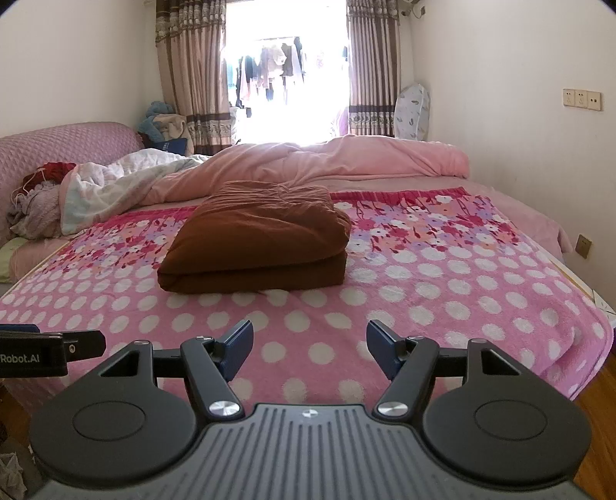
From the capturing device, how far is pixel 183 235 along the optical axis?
421 mm

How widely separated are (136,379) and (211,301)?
1.183 ft

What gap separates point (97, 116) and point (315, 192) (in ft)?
7.786

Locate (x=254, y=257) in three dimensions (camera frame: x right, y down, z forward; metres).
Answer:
(-0.076, -0.001, 0.395)

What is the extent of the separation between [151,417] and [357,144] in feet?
4.061

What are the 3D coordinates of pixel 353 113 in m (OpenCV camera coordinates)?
(0.419, -1.394, 2.502)

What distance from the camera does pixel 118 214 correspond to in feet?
2.993

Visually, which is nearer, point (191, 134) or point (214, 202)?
point (214, 202)

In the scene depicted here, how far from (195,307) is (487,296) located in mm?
425

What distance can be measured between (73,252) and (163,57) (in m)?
2.788

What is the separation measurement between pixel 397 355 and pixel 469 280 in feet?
1.244

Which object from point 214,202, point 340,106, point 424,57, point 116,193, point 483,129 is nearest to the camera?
point 214,202

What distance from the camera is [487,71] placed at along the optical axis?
4.280 ft

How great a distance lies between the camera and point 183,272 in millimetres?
399

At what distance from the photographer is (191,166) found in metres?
1.170

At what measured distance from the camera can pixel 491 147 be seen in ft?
4.912

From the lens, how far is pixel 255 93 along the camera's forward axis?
2951mm

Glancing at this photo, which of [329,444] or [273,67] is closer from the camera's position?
[329,444]

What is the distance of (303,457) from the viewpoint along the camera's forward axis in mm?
44

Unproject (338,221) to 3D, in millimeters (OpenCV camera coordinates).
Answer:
(41, -52, 401)

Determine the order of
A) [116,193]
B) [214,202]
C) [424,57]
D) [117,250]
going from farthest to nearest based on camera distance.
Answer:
[424,57] → [116,193] → [117,250] → [214,202]

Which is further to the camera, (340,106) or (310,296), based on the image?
(340,106)

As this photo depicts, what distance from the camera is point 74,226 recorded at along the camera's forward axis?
0.794 metres
